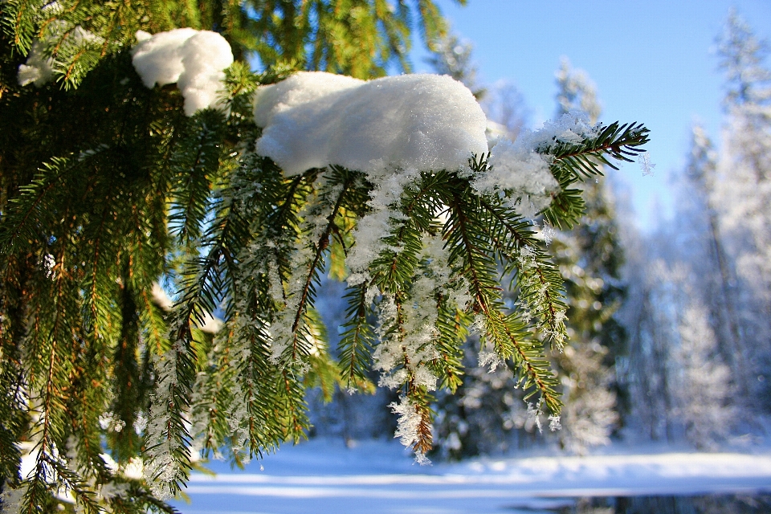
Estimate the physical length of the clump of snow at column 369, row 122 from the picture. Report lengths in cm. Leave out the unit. 24.0
